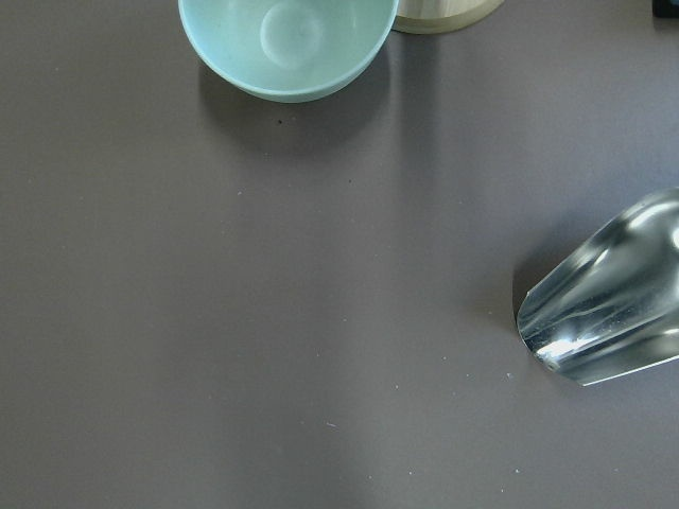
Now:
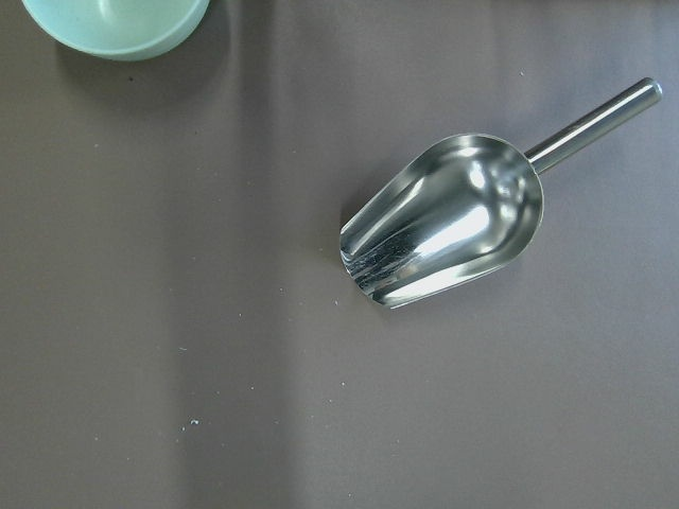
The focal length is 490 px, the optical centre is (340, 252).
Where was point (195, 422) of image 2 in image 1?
out of view
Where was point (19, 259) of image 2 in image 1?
[148, 317]
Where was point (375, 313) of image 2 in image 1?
[554, 388]
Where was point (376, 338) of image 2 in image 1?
[555, 418]
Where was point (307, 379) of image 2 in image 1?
[474, 464]
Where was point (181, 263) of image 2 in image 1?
[331, 326]
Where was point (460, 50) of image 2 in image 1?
[645, 95]
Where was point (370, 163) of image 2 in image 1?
[546, 217]
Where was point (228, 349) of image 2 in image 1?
[383, 426]
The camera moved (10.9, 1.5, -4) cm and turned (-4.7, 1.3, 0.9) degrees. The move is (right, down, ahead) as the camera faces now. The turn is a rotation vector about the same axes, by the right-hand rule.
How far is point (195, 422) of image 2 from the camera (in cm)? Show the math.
Match in image 1: out of view, so can't triangulate
Estimated depth: about 38.0 cm
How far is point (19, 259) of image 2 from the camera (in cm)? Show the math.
Match in image 1: (148, 317)
Lens distortion: small
Without the rotation = (148, 317) rotated by (4.7, -1.3, -0.9) degrees = (137, 280)
Parallax in x = 137 - 19 = 118 px
Pixels from centre = 137 - 340 = -203 px
Depth = (focal length * move right - pixels from centre * move ahead) / parallax = (490 * 10.9 - (-203) * (-4)) / 118 = (5341 - 812) / 118 = 4529 / 118 = 38.4 cm
